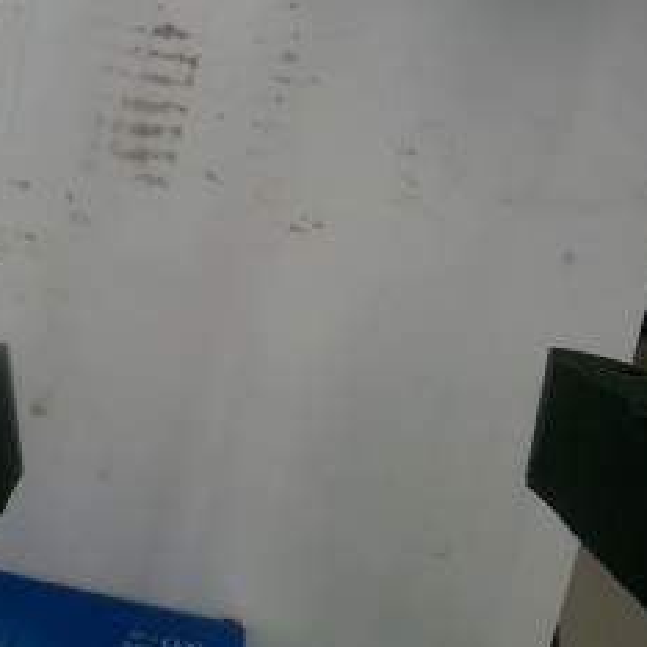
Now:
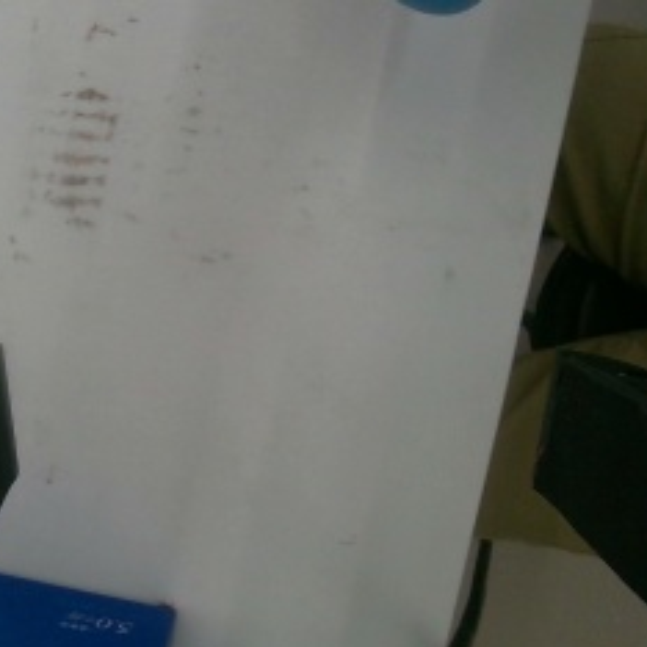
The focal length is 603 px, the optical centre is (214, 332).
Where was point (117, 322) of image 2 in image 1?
[189, 296]
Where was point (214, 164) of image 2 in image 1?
[309, 119]
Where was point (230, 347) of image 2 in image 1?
[319, 329]
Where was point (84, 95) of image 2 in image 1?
[160, 31]
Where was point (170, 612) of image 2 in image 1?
[238, 629]
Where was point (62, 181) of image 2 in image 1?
[131, 130]
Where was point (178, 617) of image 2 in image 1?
[247, 636]
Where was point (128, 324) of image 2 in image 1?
[202, 300]
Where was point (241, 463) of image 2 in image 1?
[326, 461]
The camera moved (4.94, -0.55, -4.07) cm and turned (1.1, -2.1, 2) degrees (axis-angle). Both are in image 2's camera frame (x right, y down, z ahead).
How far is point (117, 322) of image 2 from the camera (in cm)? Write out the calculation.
Match in image 1: (189, 296)
Lens distortion: small
Corrected for the turn = (189, 296) rotated by (-1.1, 2.1, -2) degrees = (210, 308)
Disparity in x = 210 − 117 = 93 px
Pixels from centre = 210 − 214 = -4 px
Depth = (focal length × move right − pixels from centre × move ahead) / disparity = (603 × 4.94 − (-4) × (-4.07)) / 93 = (2978.82 − 16.28) / 93 = 2962.54 / 93 = 31.9 cm
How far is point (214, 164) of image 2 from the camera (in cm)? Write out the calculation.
Match in image 1: (309, 119)
Lens distortion: small
Corrected for the turn = (309, 119) rotated by (-1.1, 2.1, -2) degrees = (324, 127)
Disparity in x = 324 − 214 = 110 px
Pixels from centre = 324 − 214 = 110 px
Depth = (focal length × move right − pixels from centre × move ahead) / disparity = (603 × 4.94 − 110 × (-4.07)) / 110 = (2978.82 − (-447.7)) / 110 = 3426.52 / 110 = 31.2 cm
